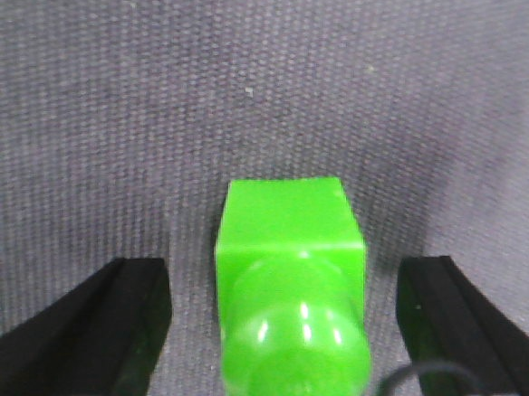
What's the hand-relative offset to the green block @ <285, 220>?
right by 0.1 centimetres, then up by 2.3 centimetres, then back by 1.3 centimetres
